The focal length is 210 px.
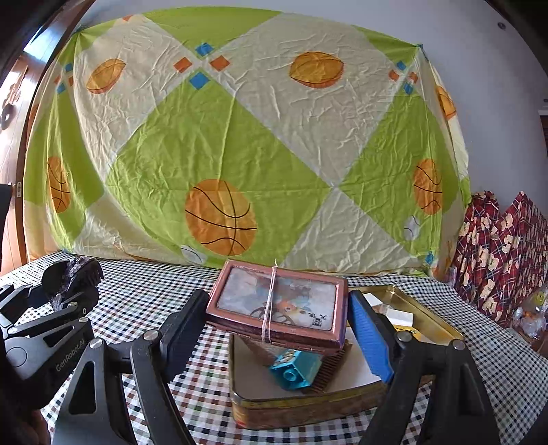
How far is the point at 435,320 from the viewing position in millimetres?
228

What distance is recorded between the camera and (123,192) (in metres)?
0.387

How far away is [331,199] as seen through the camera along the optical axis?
44.8cm

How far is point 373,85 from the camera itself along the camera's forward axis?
40.6cm

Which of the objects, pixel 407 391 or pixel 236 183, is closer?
pixel 407 391

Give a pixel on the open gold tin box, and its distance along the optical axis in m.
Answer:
(308, 407), 0.119 m

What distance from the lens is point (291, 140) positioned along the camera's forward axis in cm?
41.1

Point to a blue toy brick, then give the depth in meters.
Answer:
[295,371], 0.166 meters

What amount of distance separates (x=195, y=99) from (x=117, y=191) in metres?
0.276

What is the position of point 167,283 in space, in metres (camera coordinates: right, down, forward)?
(-0.221, 0.097, 0.381)

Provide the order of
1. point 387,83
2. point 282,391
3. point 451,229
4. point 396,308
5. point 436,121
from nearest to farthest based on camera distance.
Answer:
point 282,391
point 396,308
point 387,83
point 436,121
point 451,229

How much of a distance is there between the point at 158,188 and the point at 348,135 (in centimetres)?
43.7

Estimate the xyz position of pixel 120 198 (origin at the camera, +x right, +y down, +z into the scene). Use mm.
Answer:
(-368, -89, 394)

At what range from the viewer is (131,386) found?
0.135 m

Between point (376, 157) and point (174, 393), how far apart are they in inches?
22.37

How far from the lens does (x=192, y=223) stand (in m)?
0.418

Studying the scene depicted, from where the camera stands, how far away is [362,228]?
47.1cm

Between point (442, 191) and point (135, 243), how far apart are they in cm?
85.9

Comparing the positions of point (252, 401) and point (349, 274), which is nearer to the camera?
point (252, 401)
